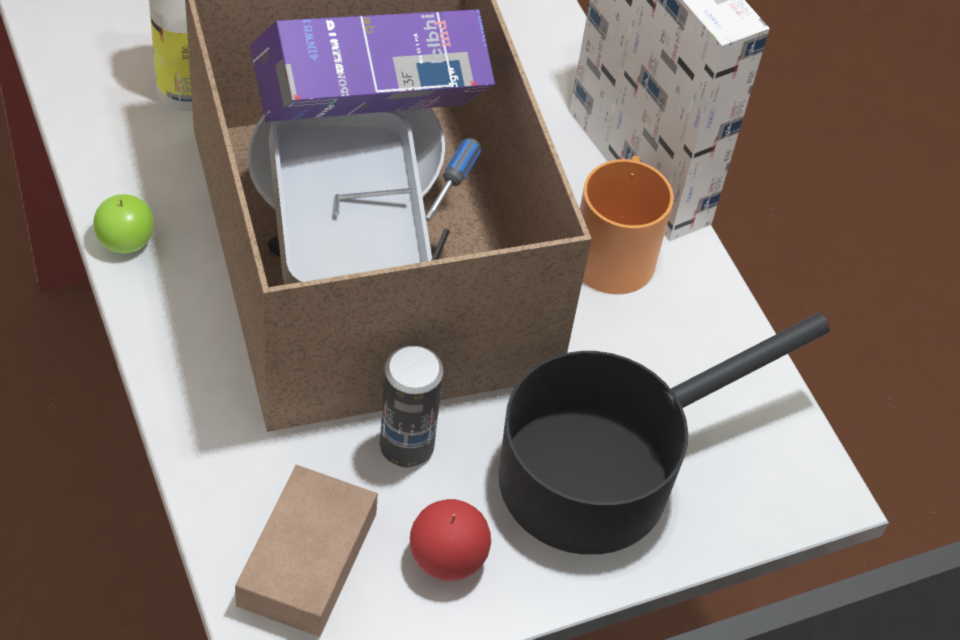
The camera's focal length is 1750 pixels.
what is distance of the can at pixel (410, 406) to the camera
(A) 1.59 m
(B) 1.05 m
A
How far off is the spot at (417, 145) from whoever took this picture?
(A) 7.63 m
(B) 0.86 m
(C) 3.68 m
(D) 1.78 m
D
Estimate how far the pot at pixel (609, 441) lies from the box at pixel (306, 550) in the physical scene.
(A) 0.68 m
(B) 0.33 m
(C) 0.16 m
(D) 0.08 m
B
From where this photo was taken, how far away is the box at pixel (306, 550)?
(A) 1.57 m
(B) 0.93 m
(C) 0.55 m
A
